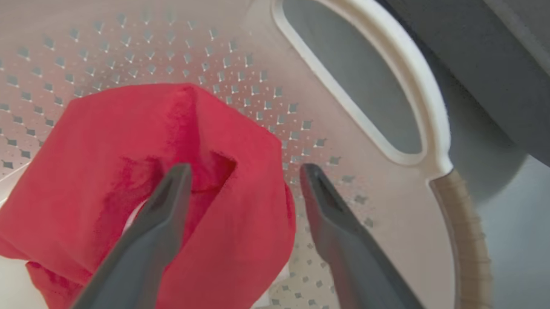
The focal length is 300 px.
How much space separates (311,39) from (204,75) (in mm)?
204

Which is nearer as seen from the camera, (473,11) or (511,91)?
(473,11)

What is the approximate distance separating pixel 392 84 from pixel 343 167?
9.97 inches

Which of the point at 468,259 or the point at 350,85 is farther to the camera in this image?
the point at 350,85

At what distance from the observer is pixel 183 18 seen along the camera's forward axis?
5.92 inches

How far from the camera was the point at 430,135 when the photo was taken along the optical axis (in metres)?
0.106

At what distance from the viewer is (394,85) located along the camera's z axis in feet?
1.174

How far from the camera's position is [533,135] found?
274 millimetres

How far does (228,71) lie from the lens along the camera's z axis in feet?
0.531

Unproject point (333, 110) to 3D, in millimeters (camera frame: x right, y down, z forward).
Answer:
(26, -20, 135)

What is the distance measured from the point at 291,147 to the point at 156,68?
0.101 metres

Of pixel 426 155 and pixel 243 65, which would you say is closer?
pixel 426 155

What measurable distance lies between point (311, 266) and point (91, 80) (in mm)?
177

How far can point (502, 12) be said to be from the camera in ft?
0.723

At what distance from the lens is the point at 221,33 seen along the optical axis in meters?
0.148

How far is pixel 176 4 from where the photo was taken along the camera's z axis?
0.144 metres

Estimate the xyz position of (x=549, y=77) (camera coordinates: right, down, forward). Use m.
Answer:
(0.207, -0.058, 0.226)
